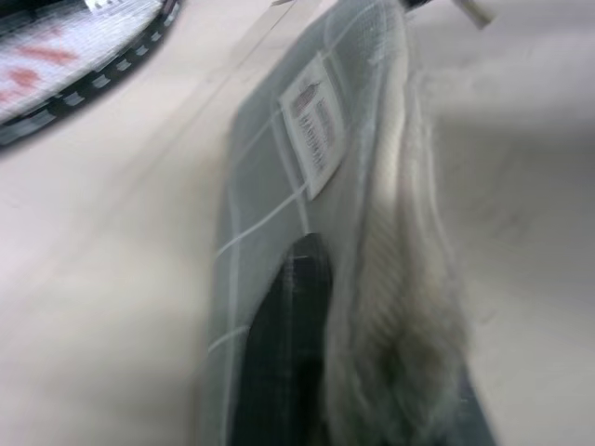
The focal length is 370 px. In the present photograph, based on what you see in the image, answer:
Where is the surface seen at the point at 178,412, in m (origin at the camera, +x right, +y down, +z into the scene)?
(-0.041, 0.065, 0.126)

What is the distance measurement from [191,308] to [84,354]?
0.046 meters

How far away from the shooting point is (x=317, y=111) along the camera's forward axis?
0.129 metres

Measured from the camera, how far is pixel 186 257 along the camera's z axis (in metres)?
0.169

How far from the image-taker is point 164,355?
0.140m

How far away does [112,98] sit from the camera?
0.296 m

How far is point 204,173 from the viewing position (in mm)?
209

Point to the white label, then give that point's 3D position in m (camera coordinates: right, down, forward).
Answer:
(315, 126), at (0.006, -0.034, 0.127)

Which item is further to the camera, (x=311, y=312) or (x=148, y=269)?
(x=148, y=269)

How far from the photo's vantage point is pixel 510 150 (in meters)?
0.176

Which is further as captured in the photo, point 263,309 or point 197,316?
point 197,316

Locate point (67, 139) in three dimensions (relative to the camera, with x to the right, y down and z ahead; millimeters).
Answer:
(-169, -62, 267)

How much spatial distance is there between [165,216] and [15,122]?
6.60 inches

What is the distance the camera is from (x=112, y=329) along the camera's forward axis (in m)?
0.152

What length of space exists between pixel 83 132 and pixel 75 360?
18.9 centimetres

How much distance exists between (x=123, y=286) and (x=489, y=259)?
6.14 inches

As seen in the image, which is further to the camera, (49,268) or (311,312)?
(49,268)

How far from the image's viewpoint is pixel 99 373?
140mm
